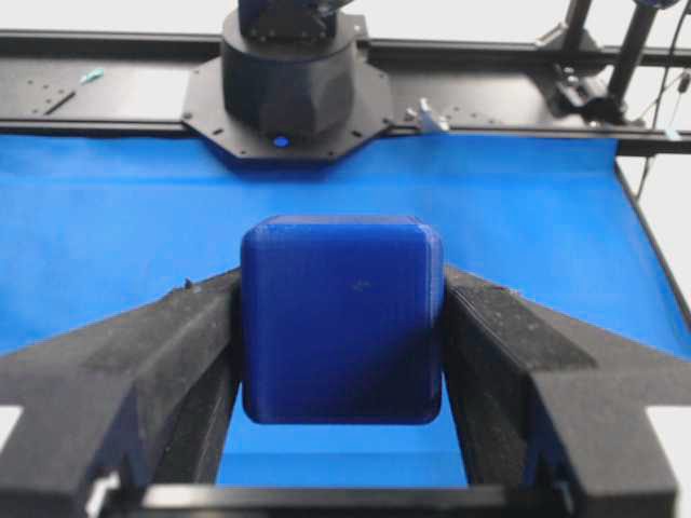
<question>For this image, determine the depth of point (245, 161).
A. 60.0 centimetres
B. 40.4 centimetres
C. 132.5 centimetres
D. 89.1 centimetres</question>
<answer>A</answer>
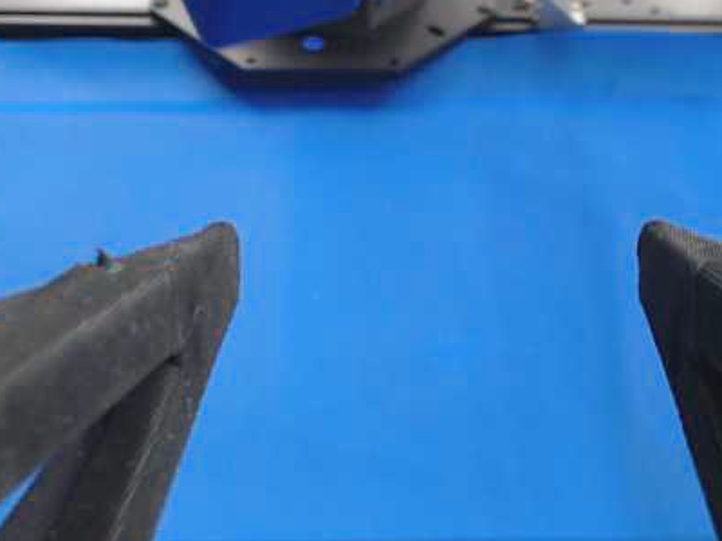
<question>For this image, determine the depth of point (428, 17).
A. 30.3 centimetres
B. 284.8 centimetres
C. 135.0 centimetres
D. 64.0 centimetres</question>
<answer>D</answer>
